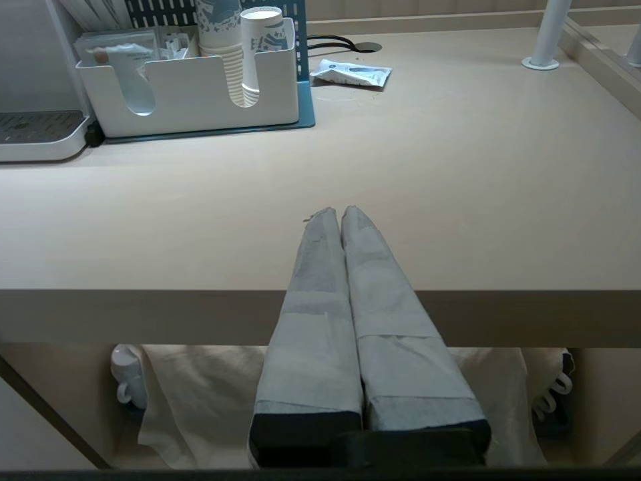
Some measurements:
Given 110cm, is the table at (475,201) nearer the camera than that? yes
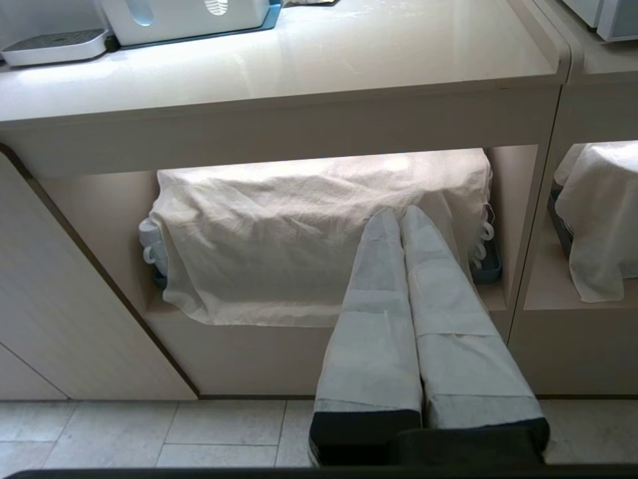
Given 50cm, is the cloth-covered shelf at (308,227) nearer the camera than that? no
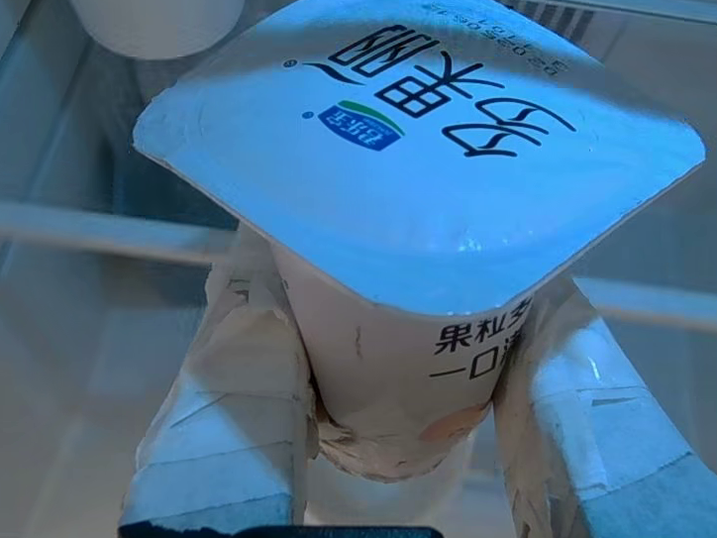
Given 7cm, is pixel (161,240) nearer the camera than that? no
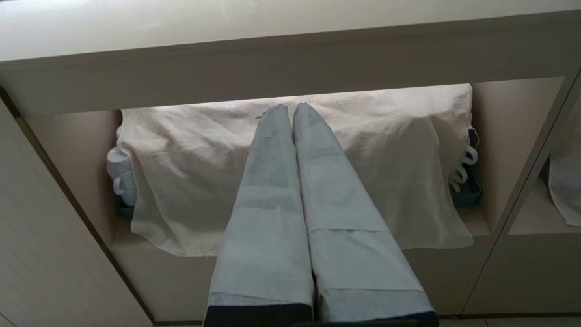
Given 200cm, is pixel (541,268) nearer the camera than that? yes
